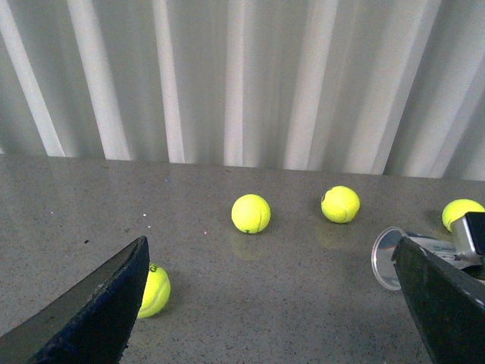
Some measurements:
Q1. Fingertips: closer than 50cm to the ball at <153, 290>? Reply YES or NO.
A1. YES

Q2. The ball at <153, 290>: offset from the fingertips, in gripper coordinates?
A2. 11.6cm to the left, then 22.1cm down, then 17.6cm forward

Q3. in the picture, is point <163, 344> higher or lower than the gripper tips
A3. lower

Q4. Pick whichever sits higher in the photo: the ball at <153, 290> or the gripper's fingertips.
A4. the gripper's fingertips

